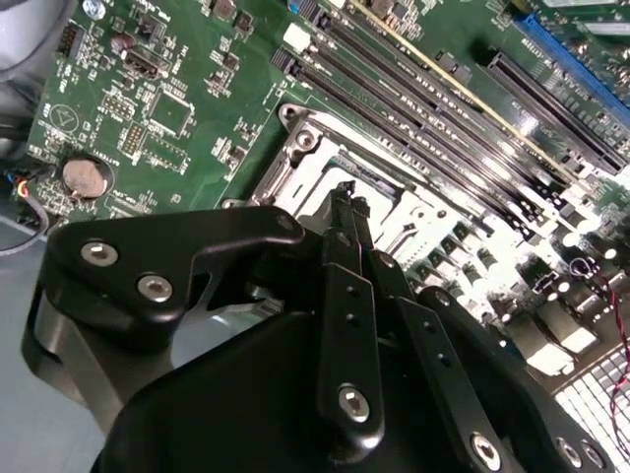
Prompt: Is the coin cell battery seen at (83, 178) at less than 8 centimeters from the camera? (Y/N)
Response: N

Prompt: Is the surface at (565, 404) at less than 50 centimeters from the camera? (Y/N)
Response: Y

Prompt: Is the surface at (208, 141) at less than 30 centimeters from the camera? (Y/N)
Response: Y

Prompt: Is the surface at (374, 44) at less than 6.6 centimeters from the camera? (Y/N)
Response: N

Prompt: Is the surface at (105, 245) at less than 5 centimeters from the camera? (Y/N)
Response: N

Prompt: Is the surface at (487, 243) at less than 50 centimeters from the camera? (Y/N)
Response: Y

